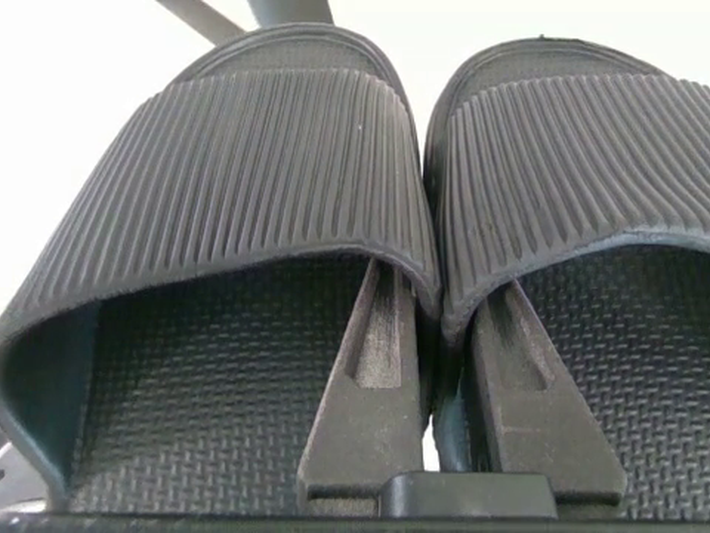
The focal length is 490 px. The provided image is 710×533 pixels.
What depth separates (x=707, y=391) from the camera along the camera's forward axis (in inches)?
3.71

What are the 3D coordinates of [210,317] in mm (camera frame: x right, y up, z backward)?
(-34, -12, -117)

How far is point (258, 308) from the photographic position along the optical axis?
116mm

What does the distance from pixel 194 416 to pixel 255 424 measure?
0.014 metres

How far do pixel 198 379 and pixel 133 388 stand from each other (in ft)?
0.044

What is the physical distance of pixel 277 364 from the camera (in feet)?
0.365

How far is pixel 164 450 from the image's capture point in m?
0.104

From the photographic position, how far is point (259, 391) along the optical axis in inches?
4.29

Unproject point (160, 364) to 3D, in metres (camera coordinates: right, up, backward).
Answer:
(-0.043, -0.022, -0.113)

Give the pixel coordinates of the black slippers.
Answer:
(284,163)

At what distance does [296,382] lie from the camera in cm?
10.9

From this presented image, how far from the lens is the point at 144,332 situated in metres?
0.116

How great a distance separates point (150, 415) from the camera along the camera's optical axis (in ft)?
0.353
